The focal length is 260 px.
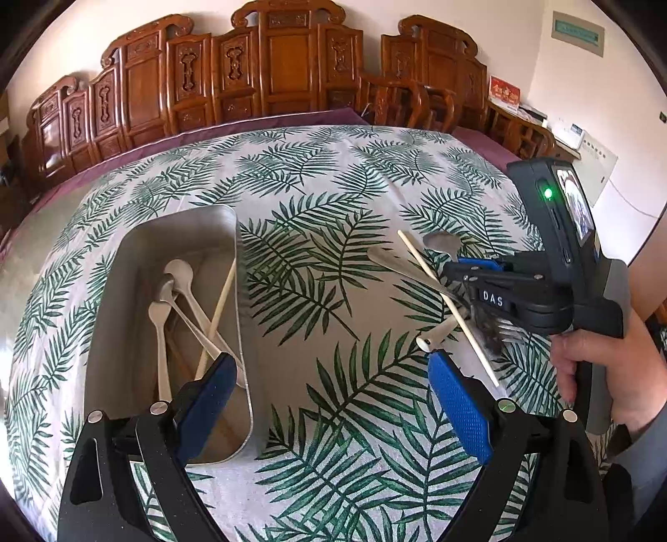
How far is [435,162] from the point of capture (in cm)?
43.5

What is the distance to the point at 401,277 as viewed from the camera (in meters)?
0.24

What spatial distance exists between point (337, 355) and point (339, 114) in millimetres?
1107

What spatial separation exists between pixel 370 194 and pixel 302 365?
247 millimetres

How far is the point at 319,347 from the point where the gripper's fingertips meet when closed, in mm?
64

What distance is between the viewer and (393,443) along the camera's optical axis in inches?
5.80

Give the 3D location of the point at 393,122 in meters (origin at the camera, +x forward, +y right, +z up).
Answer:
(0.766, 0.214, 0.576)

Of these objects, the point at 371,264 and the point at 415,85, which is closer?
the point at 371,264

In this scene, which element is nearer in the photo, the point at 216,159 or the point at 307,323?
the point at 307,323

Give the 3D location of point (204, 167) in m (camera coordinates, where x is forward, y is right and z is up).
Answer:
(0.376, -0.225, 0.204)

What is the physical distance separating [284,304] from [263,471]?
0.441 ft

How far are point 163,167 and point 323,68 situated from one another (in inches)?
36.87

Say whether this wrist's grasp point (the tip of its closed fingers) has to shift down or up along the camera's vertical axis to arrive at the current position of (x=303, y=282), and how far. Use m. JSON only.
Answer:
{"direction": "up", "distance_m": 0.036}

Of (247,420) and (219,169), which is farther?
(219,169)

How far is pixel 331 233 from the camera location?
271 millimetres

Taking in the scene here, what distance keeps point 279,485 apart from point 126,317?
0.18 m

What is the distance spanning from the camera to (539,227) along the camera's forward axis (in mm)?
109

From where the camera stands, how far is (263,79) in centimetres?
84.1

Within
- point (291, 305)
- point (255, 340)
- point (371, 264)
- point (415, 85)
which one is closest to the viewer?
point (255, 340)

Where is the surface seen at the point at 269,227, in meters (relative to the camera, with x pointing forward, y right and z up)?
(0.276, -0.071, 0.063)

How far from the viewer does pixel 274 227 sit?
277 millimetres

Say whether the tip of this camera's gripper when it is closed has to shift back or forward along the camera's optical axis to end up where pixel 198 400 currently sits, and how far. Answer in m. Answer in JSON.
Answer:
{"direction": "back", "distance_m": 0.053}

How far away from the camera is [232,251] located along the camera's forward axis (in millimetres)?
243

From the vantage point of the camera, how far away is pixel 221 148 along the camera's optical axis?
433 millimetres

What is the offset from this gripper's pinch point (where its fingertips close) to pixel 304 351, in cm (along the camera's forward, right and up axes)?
(5.8, -2.1, -1.7)

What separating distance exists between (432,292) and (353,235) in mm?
104

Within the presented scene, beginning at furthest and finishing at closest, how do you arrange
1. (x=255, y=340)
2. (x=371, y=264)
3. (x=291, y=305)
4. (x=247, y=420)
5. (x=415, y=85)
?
(x=415, y=85) → (x=371, y=264) → (x=291, y=305) → (x=255, y=340) → (x=247, y=420)
